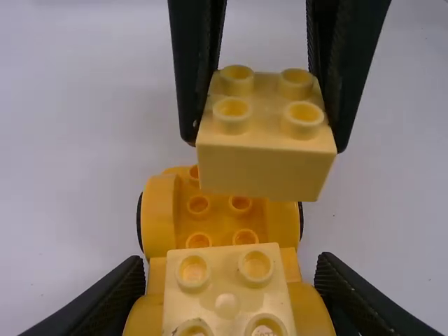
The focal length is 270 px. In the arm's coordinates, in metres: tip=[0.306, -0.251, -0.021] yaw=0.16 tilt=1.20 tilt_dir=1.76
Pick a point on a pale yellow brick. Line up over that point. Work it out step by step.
Pale yellow brick: pixel (226, 302)
Where the gripper would land: (231, 269)
Gap right in the picture: about 0.000 m
Gap up in the picture: about -0.016 m
Picture right, in the arm's axes = (cos(yaw), sin(yaw)) = (cos(0.16), sin(0.16)) = (0.987, 0.159)
Picture up, in the arm's axes = (-sin(yaw), cos(yaw)) = (-0.159, 0.987)
Move = gap right * picture right + gap up * picture up = 0.000 * (0.987, 0.159) + (-0.016) * (-0.159, 0.987) = (0.003, -0.016) m
Goal = tip + move = (0.306, -0.251) + (0.003, -0.016) = (0.309, -0.267) m
Length of the move = sqrt(0.003^2 + (-0.016)^2) = 0.016 m
Lined up already (within 0.02 m)? 0.016 < 0.02, so yes
